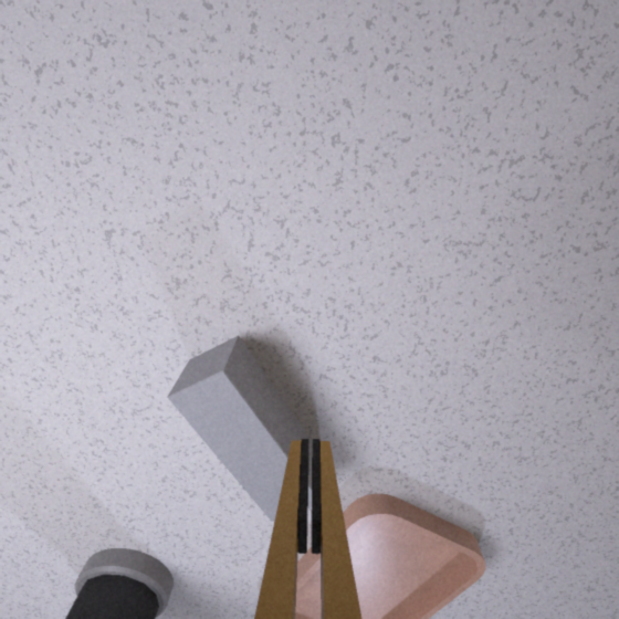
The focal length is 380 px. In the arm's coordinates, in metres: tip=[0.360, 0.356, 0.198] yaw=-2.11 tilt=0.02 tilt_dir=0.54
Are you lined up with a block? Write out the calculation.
Block: pixel (240, 419)
Spot straight below the gripper: (317, 278)
Offset right in the picture ≈ -0.048 m
Offset up in the picture ≈ -0.080 m
Picture right, in the arm's axes = (cos(yaw), sin(yaw)) = (cos(-2.11), sin(-2.11)) = (-0.513, -0.858)
Picture up, in the arm's axes = (-sin(yaw), cos(yaw)) = (0.858, -0.513)
Move = offset right × picture right + offset up × picture up = -0.048 × (-0.513, -0.858) + (-0.080) × (0.858, -0.513) = (-0.044, 0.082) m
Goal = tip + move = (0.360, 0.356) + (-0.044, 0.082) = (0.316, 0.438) m
Length of the move = √((-0.044)² + 0.082²) = 0.093 m
Lined up (within 0.02 m)? 0.093 ≥ 0.02, so no
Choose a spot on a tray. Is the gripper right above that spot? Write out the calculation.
Tray: pixel (397, 562)
Spot straight below the gripper: (317, 278)
Offset right in the picture ≈ 0.079 m
Offset up in the picture ≈ -0.280 m
Picture right, in the arm's axes = (cos(yaw), sin(yaw)) = (cos(-2.11), sin(-2.11)) = (-0.513, -0.858)
Picture up, in the arm's axes = (-sin(yaw), cos(yaw)) = (0.858, -0.513)
Move = offset right × picture right + offset up × picture up = 0.079 × (-0.513, -0.858) + (-0.280) × (0.858, -0.513) = (-0.281, 0.076) m
Goal = tip + move = (0.360, 0.356) + (-0.281, 0.076) = (0.079, 0.432) m
Length of the move = √((-0.281)² + 0.076²) = 0.291 m
Lined up (within 0.02 m)? 0.291 ≥ 0.02, so no
